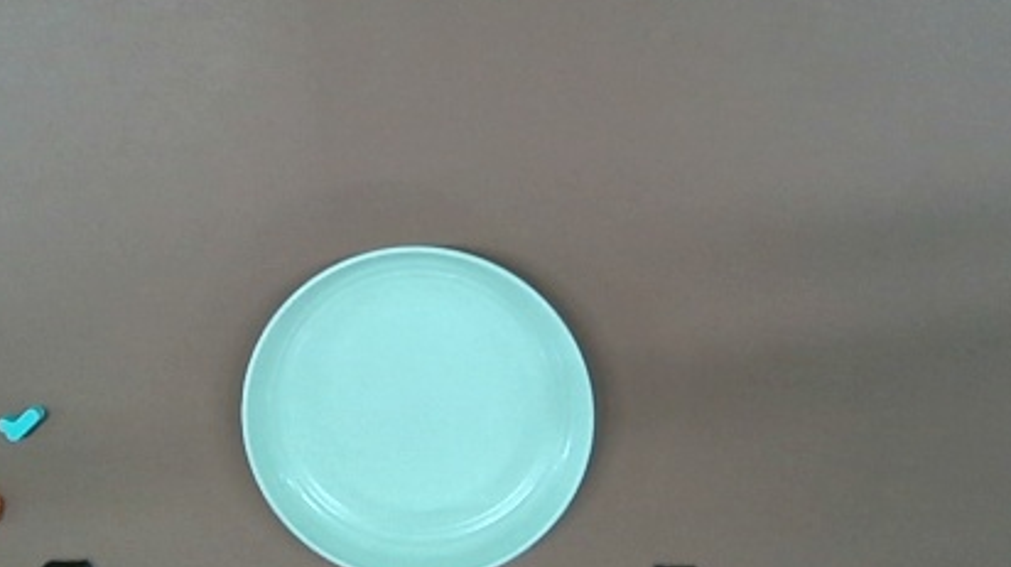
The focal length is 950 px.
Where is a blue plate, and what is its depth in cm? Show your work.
Location: (415, 386)
Opposite edges: (244, 416), (592, 416)
Size in pixels = 592 - 244 = 348 px
True size ≈ 19.7 cm
Distance from the camera = focal length · true size / size in pixels = 950 · 19.7 / 348 = 53.8 cm
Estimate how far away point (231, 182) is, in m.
0.542
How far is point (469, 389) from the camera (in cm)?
55.4
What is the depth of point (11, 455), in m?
0.573
